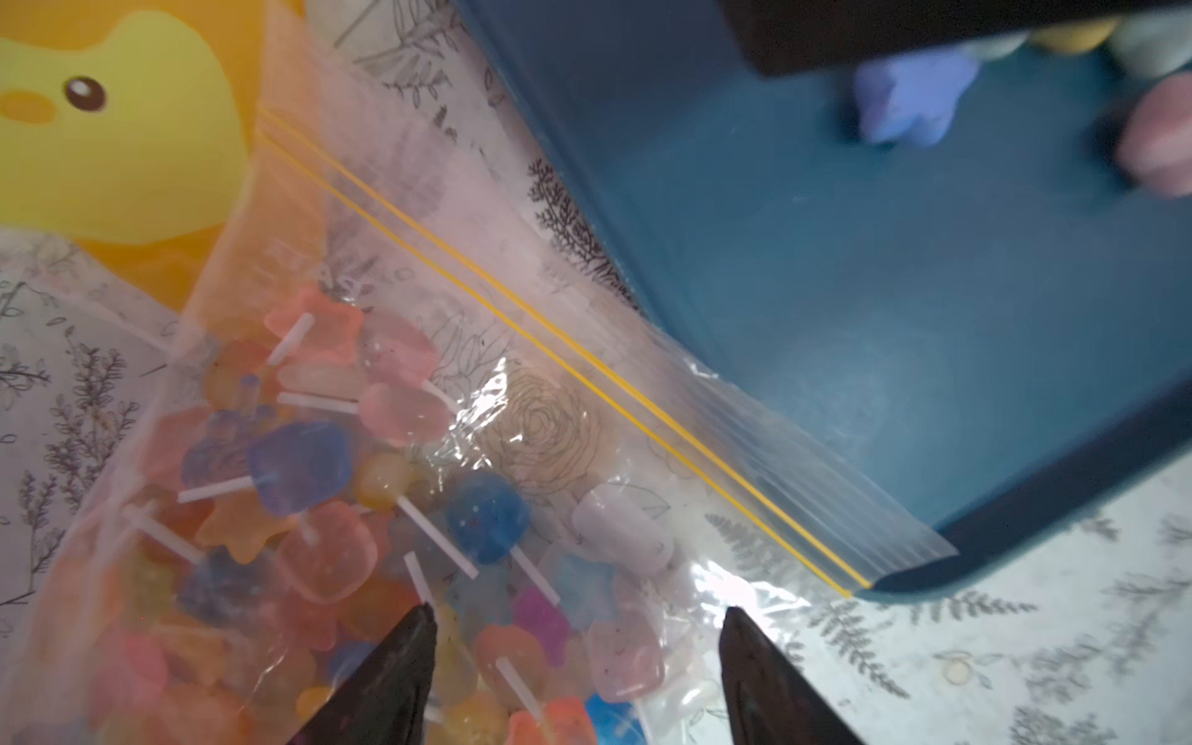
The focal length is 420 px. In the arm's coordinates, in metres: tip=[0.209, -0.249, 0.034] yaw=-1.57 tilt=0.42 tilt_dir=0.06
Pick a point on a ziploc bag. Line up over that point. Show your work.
Ziploc bag: at (419, 425)
Going straight down, the gripper lands at: (584, 571)
Error right in the picture ~ -0.046 m
Error up in the picture ~ 0.039 m
Picture right, in the arm's axes = (cos(yaw), sin(yaw)) = (cos(-1.57), sin(-1.57)) = (0.001, -1.000)
Picture up, in the arm's axes = (-sin(yaw), cos(yaw)) = (1.000, 0.001)
Move = error right * picture right + error up * picture up = -0.046 * (0.001, -1.000) + 0.039 * (1.000, 0.001) = (0.039, 0.046) m
Target = tip + move = (0.209, -0.249) + (0.039, 0.046) = (0.248, -0.203) m
Length of the move = sqrt(0.039**2 + 0.046**2) = 0.060 m
Lined up before moving (within 0.02 m)? 0.060 >= 0.02, so no
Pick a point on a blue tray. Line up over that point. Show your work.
Blue tray: at (945, 301)
Going straight down, the gripper lands at: (584, 571)
Error right in the picture ~ 0.093 m
Error up in the picture ~ 0.070 m
Picture right, in the arm's axes = (cos(yaw), sin(yaw)) = (cos(-1.57), sin(-1.57)) = (0.001, -1.000)
Picture up, in the arm's axes = (-sin(yaw), cos(yaw)) = (1.000, 0.001)
Move = error right * picture right + error up * picture up = 0.093 * (0.001, -1.000) + 0.070 * (1.000, 0.001) = (0.070, -0.093) m
Target = tip + move = (0.209, -0.249) + (0.070, -0.093) = (0.279, -0.342) m
Length of the move = sqrt(0.070**2 + (-0.093)**2) = 0.116 m
Lined up before moving (within 0.02 m)? 0.116 >= 0.02, so no
